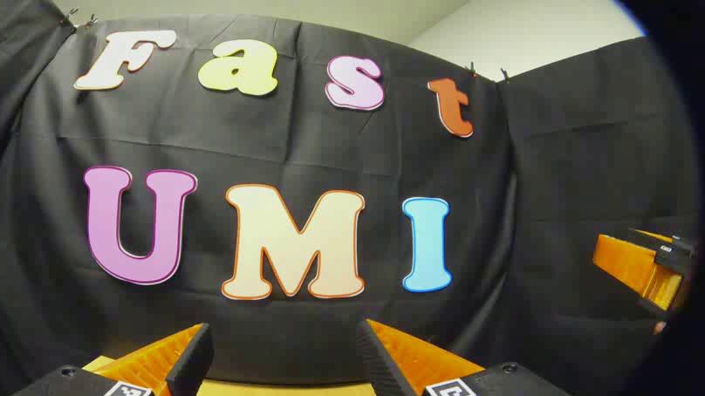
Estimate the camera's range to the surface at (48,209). 16.1 in
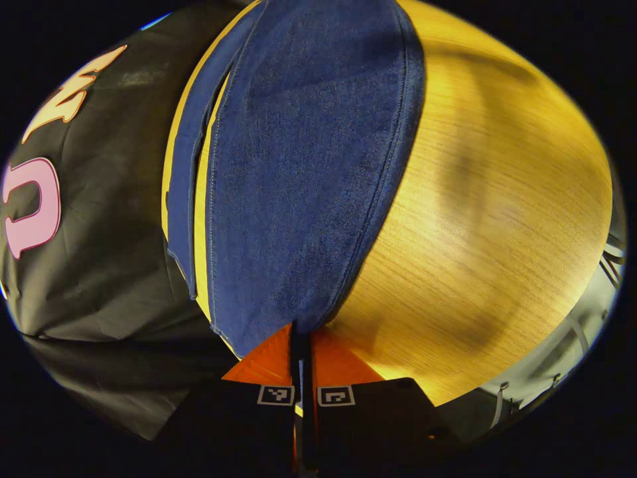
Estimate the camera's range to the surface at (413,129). 3.1 in
